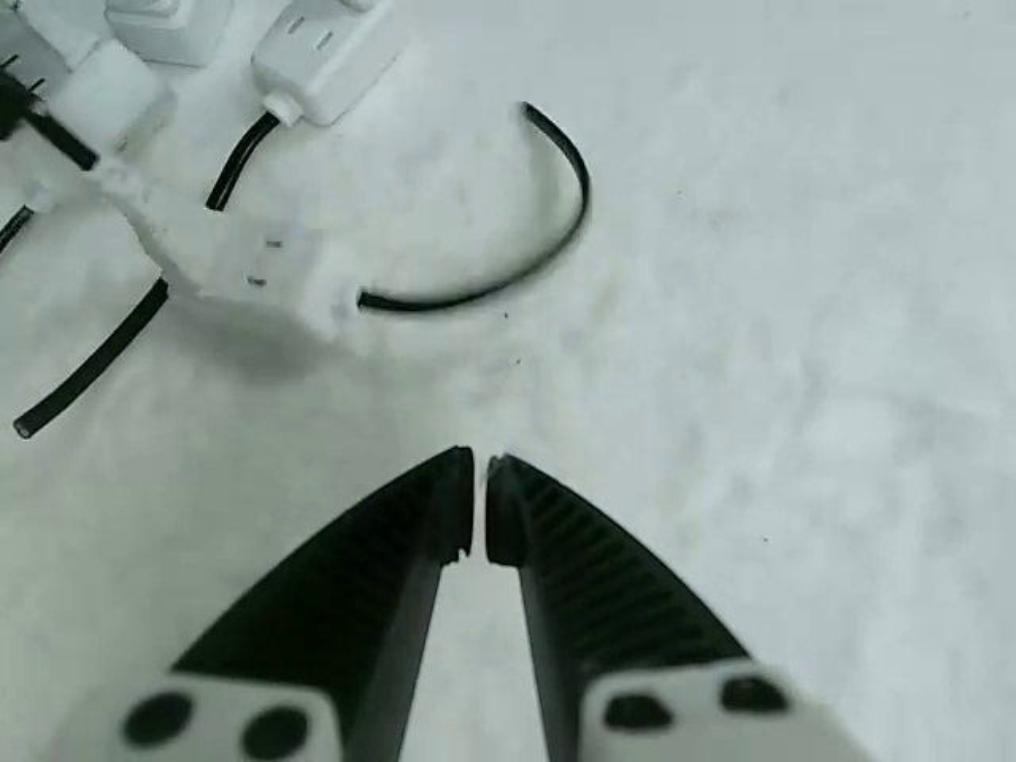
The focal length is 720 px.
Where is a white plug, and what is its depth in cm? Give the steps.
Pixel: (326, 48)
Edge pixels: (253, 62), (391, 62)
Apparent size = 391 - 253 = 138 px
Physical size ≈ 4.5 cm
Depth = focal length × physical size / apparent size = 720 × 4.5 / 138 = 23.5 cm
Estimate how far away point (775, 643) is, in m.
0.179
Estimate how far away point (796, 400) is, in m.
0.196
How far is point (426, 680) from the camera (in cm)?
18.4
